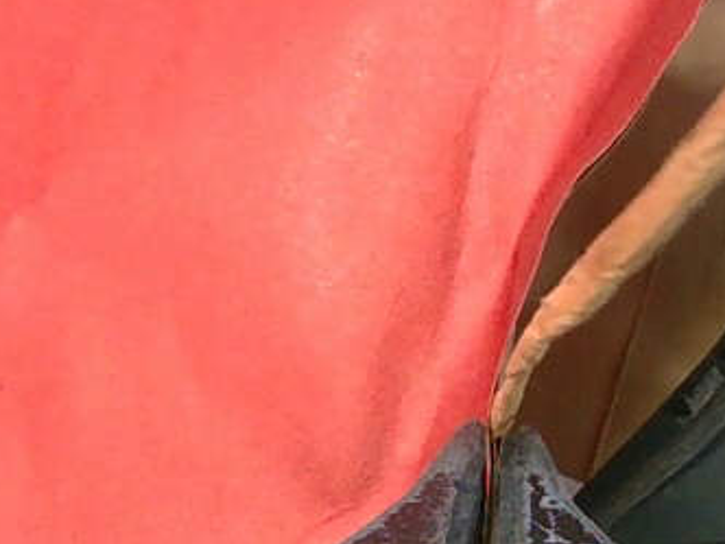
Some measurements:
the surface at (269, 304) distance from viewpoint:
292 millimetres
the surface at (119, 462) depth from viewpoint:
293 millimetres
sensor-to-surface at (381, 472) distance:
276 millimetres
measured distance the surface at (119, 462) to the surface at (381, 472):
78 millimetres
